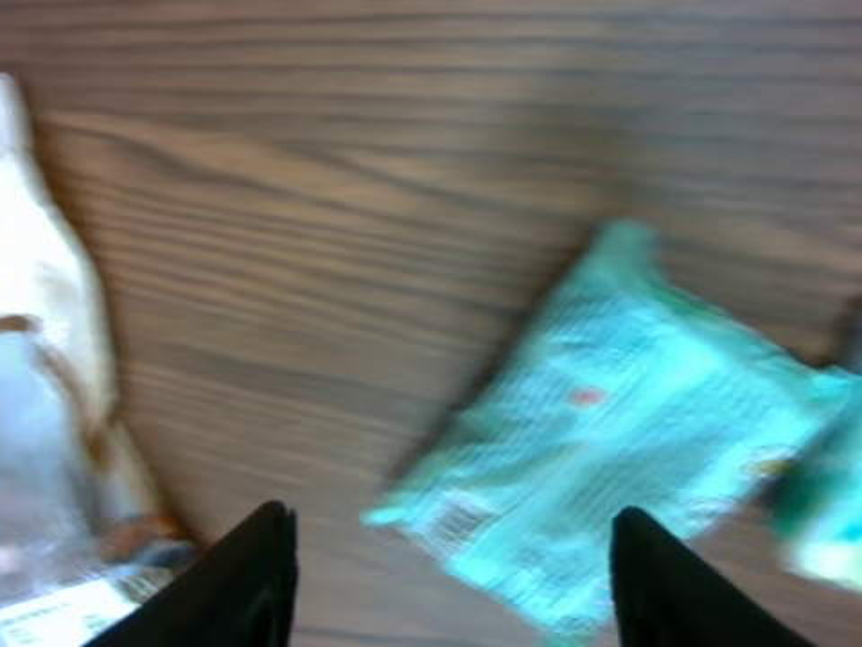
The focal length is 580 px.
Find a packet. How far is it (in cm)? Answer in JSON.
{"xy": [647, 410], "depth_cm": 14.1}
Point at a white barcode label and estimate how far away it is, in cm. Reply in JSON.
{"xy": [61, 619], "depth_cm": 19.4}
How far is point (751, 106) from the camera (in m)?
0.150
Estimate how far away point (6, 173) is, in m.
0.182
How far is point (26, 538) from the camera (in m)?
0.197
